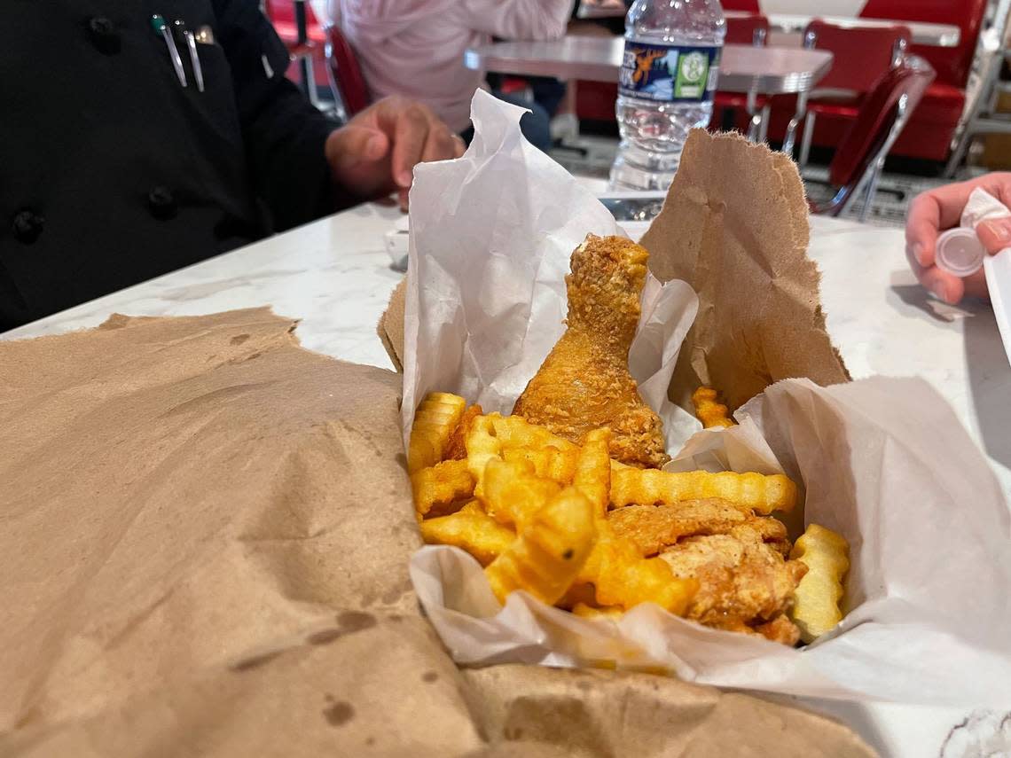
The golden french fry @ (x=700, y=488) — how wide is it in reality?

0.012 m.

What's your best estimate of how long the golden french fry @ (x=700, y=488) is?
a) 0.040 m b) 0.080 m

b)

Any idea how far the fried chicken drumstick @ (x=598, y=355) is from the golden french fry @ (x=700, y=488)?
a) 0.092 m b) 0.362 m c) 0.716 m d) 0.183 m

a)

